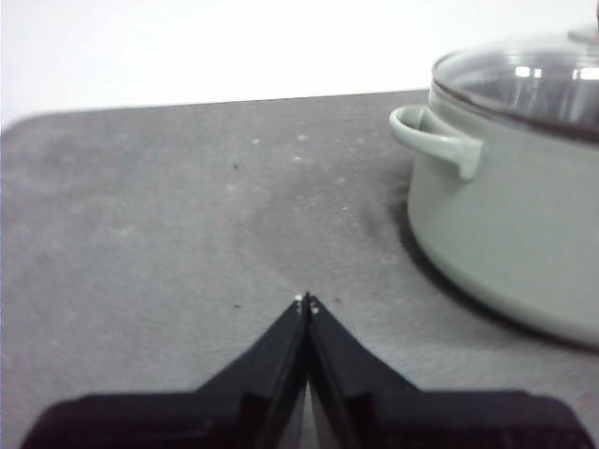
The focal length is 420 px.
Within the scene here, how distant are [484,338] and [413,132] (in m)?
0.141

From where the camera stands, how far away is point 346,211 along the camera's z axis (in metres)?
0.417

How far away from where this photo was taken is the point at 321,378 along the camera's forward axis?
0.097m

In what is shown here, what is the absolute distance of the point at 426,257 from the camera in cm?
35.0

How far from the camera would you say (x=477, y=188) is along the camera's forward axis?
0.828ft

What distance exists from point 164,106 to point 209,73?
94 millimetres

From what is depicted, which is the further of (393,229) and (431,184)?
(393,229)

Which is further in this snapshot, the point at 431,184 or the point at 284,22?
the point at 284,22

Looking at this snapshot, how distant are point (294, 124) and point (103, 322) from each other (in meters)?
0.424

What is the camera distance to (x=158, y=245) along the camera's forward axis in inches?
14.57

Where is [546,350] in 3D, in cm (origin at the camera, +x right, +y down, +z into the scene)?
(15.1, 7.9, 26.8)

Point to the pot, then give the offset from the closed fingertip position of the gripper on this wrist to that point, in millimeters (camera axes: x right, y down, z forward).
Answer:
(510,225), offset (116, -26, 110)

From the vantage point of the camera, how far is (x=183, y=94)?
2.392 feet

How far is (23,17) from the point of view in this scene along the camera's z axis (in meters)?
0.634

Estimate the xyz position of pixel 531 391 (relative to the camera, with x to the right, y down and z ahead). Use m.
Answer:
(0.128, 0.095, 0.243)

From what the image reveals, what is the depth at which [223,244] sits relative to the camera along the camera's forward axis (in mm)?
369

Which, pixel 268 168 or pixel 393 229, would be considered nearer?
pixel 393 229

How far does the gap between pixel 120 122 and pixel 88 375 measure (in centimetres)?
49.6
